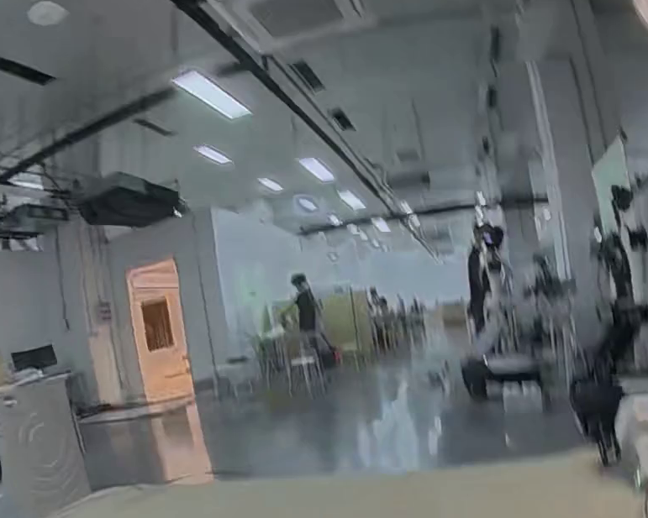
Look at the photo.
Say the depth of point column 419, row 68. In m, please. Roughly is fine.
7.6
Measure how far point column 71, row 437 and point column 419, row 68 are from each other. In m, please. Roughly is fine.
7.2
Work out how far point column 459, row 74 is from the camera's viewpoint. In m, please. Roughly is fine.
7.7
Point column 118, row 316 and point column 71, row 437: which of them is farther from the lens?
point column 118, row 316
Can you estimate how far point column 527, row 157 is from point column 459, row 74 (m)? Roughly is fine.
1.8
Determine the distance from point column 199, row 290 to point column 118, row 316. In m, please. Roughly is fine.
1.6
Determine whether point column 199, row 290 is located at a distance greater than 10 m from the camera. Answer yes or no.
No.
